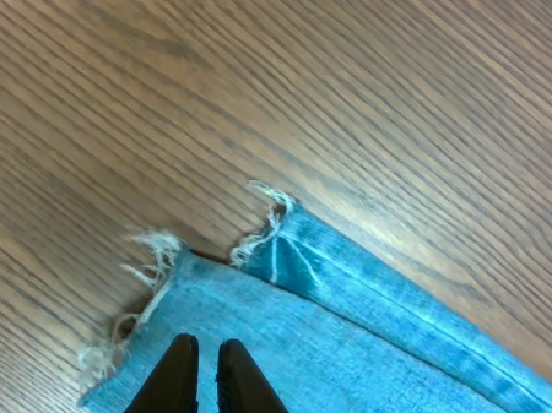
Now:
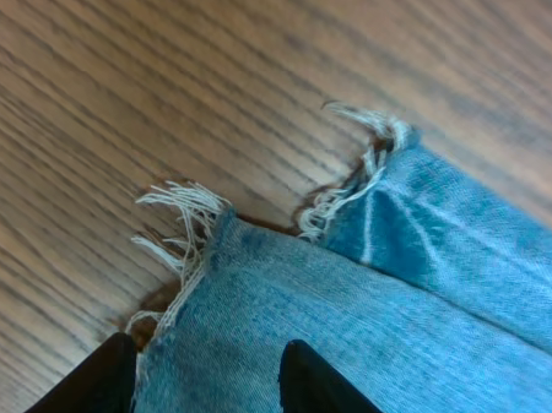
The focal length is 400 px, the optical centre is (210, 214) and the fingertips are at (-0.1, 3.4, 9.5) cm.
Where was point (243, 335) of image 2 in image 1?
[193, 329]
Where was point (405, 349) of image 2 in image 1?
[297, 339]
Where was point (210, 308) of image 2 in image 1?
[172, 311]
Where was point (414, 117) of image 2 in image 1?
[302, 190]
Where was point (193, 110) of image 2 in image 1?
[164, 182]
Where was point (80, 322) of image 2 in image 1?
[82, 322]
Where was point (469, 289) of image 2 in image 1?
[338, 300]
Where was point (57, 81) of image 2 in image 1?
[75, 161]
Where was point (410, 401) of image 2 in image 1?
[301, 373]
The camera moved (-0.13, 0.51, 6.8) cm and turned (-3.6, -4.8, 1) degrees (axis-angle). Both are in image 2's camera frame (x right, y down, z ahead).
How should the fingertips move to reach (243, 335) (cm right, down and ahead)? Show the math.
Match in image 1: (193, 329)
Lens distortion: small
Corrected for the turn = (193, 329) rotated by (3.6, 4.8, -1) degrees = (228, 302)
Disparity in y = 302 - 335 = -33 px
Pixels from centre = 302 - 214 = 88 px
Depth = (focal length * move down - pixels from centre * move ahead) / disparity = (400 * 0.51 - 88 * 6.8) / (-33) = (204 - 598.4) / (-33) = -394.4 / (-33) = 12.0 cm
Right of the camera = (x - centre x) * depth / focal length = (243 - 210) * 12.0 / 400 = 1.0 cm
Down from the camera = (y - centre y) * depth / focal length = (335 - 214) * 12.0 / 400 = 3.6 cm
Offset = (right, down, depth) - fingertips = (1.0, 3.6, 12.0) - (-0.1, 3.4, 9.5) = (1.1, 0.2, 2.5) cm
Would closing now pinch that exact spot? no
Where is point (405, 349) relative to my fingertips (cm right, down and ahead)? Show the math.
Match in image 1: (297, 339)
Lens distortion: small
Corrected for the turn = (297, 339) rotated by (3.6, 4.8, -1) degrees = (333, 313)
Disparity in x = 333 - 405 = -72 px
Pixels from centre = 333 - 210 = 123 px
Depth = (focal length * move right - pixels from centre * move ahead) / disparity = (400 * (-0.13) - 123 * 6.8) / (-72) = (-52 - 836.4) / (-72) = -888.4 / (-72) = 12.3 cm
Right of the camera = (x - centre x) * depth / focal length = (405 - 210) * 12.3 / 400 = 6.0 cm
Down from the camera = (y - centre y) * depth / focal length = (349 - 214) * 12.3 / 400 = 4.2 cm
Offset = (right, down, depth) - fingertips = (6.0, 4.2, 12.3) - (-0.1, 3.4, 9.5) = (6.1, 0.8, 2.8) cm
Would closing now pinch that exact spot? no
